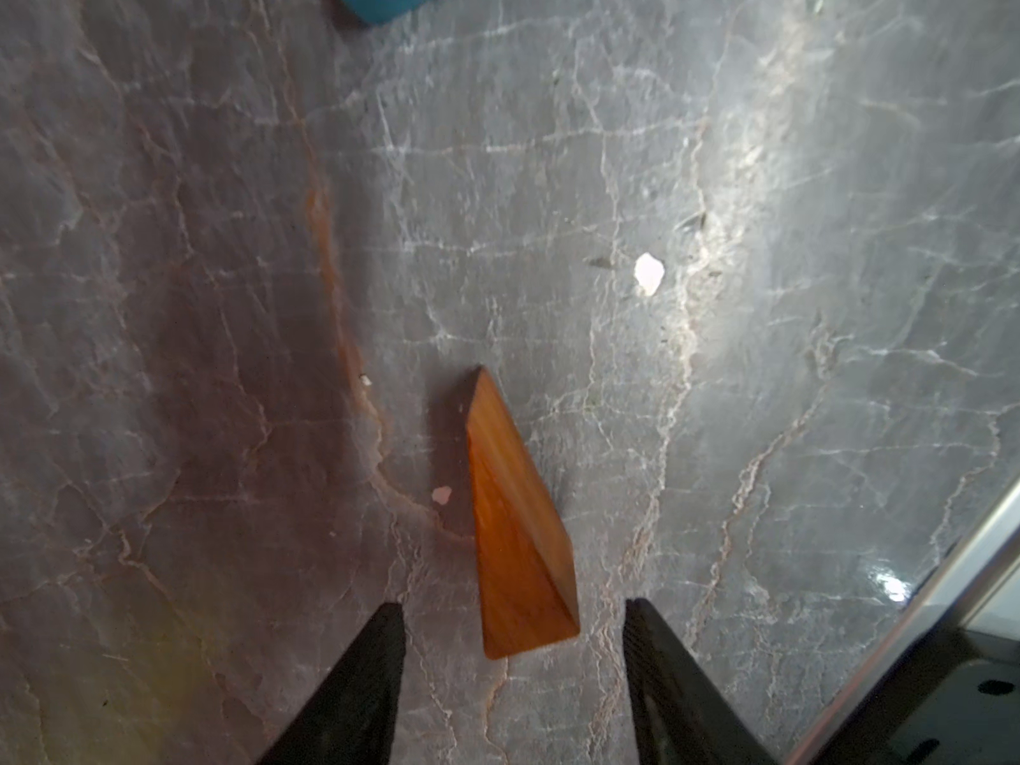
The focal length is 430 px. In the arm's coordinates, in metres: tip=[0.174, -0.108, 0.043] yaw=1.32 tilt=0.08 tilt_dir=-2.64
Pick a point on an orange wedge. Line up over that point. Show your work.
Orange wedge: at (516, 529)
Where the gripper would land: (515, 604)
Error right in the picture ≈ 0.000 m
Error up in the picture ≈ 0.020 m
Picture right, in the arm's axes = (cos(yaw), sin(yaw)) = (cos(1.32), sin(1.32)) = (0.248, 0.969)
Picture up, in the arm's axes = (-sin(yaw), cos(yaw)) = (-0.969, 0.248)
Move = error right × picture right + error up × picture up = 0.000 × (0.248, 0.969) + 0.020 × (-0.969, 0.248) = (-0.019, 0.005) m
Goal = tip + move = (0.174, -0.108) + (-0.019, 0.005) = (0.155, -0.103) m
Distance to move = √((-0.019)² + 0.005²) = 0.01965 m
Lined up already (within 0.02 m)? 0.01965 < 0.02, so yes
